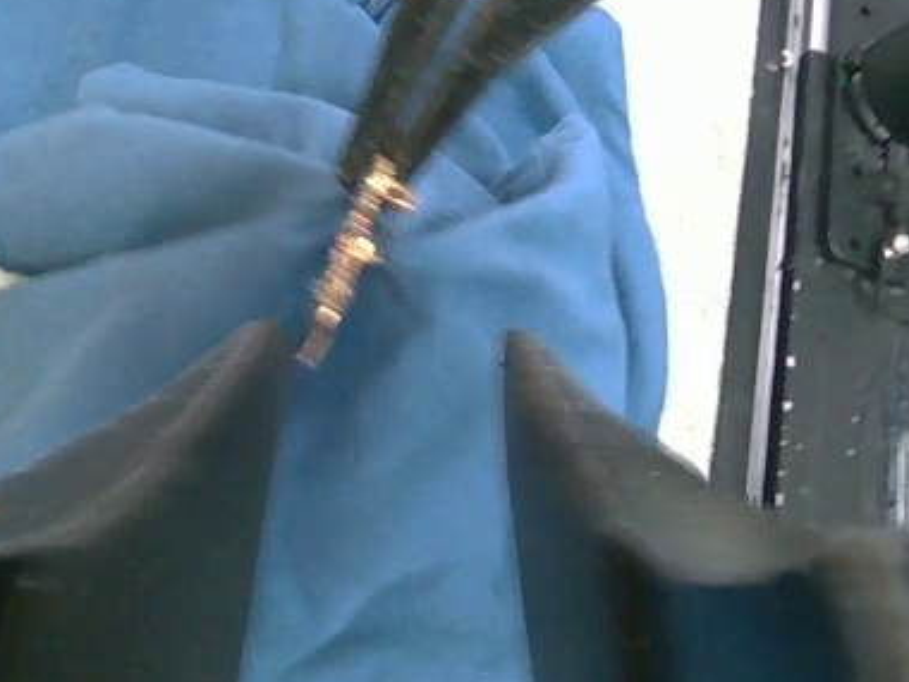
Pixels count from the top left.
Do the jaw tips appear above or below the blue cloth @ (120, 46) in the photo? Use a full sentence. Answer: In the photo, the jaw tips are below the blue cloth @ (120, 46).
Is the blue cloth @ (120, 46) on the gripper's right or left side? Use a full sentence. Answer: To line up with the blue cloth, the gripper must shift left.
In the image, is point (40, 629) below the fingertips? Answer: Yes.
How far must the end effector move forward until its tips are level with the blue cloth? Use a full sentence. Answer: The along-axis distance from the fingertips to the blue cloth works out to 196 mm.
